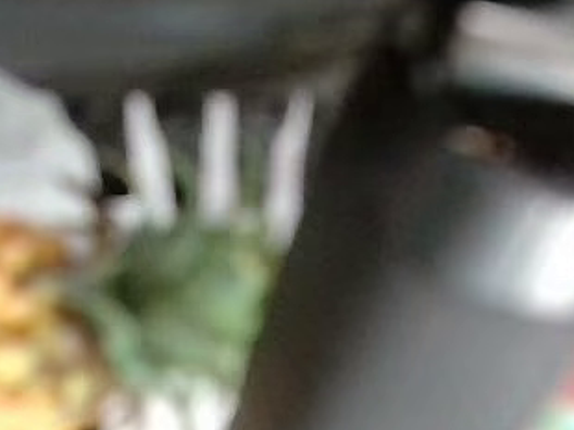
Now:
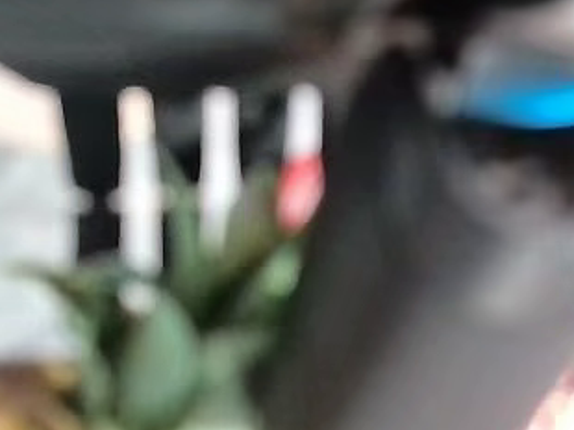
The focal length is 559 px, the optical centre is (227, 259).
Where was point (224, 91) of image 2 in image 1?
on the gripper
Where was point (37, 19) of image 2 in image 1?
on the gripper
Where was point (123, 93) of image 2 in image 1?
on the gripper
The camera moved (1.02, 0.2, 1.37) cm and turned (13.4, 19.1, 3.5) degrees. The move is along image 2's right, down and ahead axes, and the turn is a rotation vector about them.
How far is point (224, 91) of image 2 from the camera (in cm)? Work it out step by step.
Match in image 1: it moves with the camera, so can't triangulate
Depth ≈ 7.6 cm
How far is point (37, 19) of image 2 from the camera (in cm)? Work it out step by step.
Match in image 1: it moves with the camera, so can't triangulate
Depth ≈ 5.6 cm
